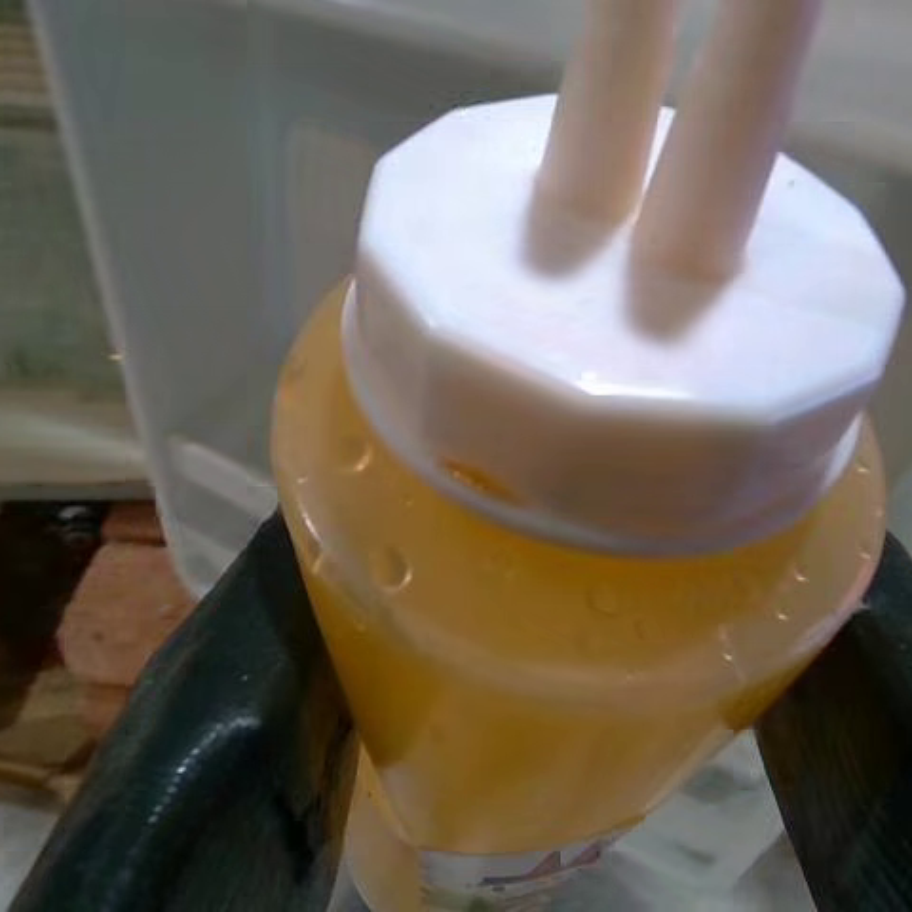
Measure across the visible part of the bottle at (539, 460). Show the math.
Actual size ≈ 4.5 cm
Edges: (284, 511), (867, 397)
Size in pixels = √((867 - 284)² + (511 - 397)²) = 594 px
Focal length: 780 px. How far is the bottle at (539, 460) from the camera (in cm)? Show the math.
Depth = focal length · actual size / size in pixels = 780 · 4.5 / 594 = 5.9 cm
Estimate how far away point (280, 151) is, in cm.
30.2
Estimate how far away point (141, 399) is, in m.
0.374
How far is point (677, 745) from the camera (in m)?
0.064
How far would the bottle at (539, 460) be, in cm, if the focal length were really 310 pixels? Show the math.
Depth = focal length · actual size / size in pixels = 310 · 4.5 / 594 = 2.3 cm
